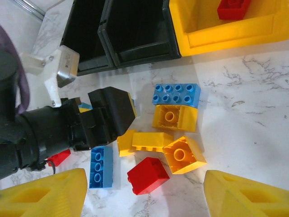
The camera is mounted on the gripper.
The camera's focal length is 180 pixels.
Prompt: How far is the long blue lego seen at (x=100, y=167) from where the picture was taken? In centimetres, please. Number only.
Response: 27.8

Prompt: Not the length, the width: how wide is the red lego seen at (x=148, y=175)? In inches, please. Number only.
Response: 1.9

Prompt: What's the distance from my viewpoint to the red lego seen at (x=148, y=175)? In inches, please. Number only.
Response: 8.6

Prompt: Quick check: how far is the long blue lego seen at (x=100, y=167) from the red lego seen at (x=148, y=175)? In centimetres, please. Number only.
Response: 9.5

